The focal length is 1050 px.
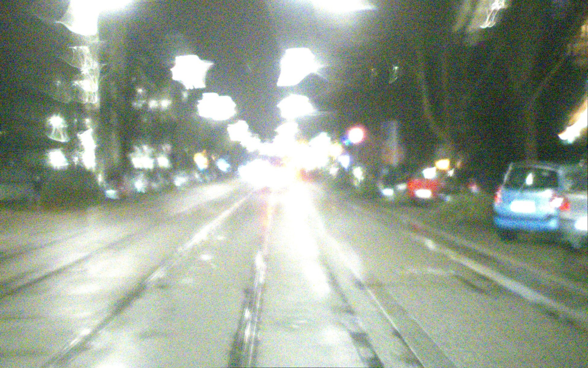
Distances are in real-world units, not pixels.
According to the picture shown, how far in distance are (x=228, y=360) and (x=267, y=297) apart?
379cm

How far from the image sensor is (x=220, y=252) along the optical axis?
61.0 feet

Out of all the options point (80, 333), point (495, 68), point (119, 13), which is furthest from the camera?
point (119, 13)

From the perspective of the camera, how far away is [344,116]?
55362 millimetres

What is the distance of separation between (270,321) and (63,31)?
45.6m

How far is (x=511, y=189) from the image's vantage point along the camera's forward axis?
20.6 metres

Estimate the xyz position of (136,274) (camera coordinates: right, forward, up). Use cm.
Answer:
(-222, 1494, -133)

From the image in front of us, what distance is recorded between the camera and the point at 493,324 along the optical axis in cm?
1025

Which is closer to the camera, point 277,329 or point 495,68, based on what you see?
point 277,329

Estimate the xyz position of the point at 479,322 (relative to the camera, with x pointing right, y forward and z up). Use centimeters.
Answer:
(184, 1030, -138)

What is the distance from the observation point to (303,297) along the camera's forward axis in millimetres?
12337

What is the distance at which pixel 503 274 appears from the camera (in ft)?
48.6

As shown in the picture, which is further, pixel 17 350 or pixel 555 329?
pixel 555 329

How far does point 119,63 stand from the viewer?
5316 cm

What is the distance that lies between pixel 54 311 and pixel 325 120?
44568 mm

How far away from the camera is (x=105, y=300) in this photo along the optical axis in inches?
476

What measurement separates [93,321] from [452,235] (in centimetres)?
1367

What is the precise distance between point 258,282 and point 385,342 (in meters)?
4.71

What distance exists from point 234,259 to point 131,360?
29.1 feet

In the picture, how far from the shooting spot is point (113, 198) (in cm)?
6008

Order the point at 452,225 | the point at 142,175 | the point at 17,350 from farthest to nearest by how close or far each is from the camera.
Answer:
the point at 142,175 → the point at 452,225 → the point at 17,350

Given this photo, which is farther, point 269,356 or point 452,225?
point 452,225

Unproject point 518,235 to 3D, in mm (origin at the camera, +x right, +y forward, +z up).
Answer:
(4429, 20488, -1077)
